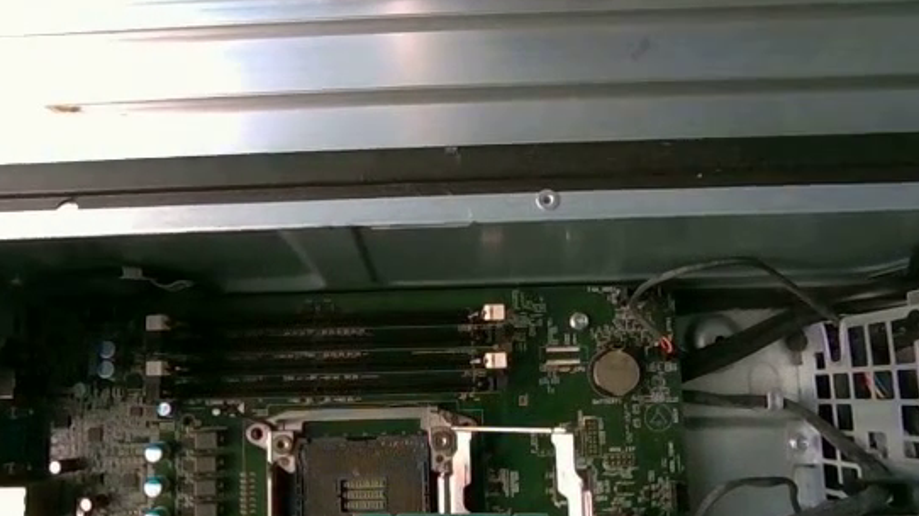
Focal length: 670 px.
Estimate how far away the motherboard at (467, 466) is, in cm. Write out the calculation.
Real span ≈ 27.3 cm
Opposite edges: (71, 508), (682, 444)
Apparent span = √((682 - 71)² + (508 - 444)²) = 614 px
Distance from the camera = focal length · real span / apparent span = 670 · 27.3 / 614 = 29.8 cm
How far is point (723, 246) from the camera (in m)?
0.240
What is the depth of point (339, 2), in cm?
34.4
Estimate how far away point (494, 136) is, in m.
0.331
